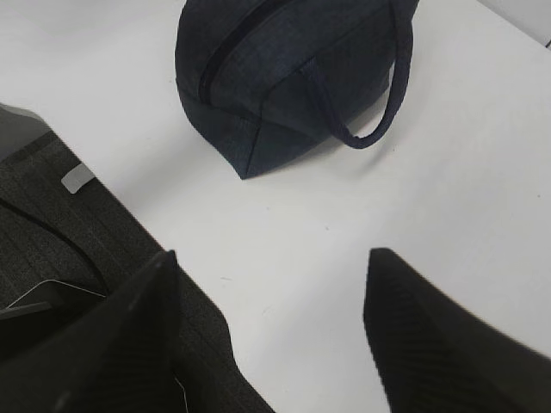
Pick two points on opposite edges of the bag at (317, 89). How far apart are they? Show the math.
Real size ≈ 22.2 cm
Edges: (177, 89), (406, 89)
Apparent size = 406 - 177 = 229 px
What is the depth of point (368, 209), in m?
0.479
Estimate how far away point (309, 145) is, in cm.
42.3
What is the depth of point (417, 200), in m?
0.490
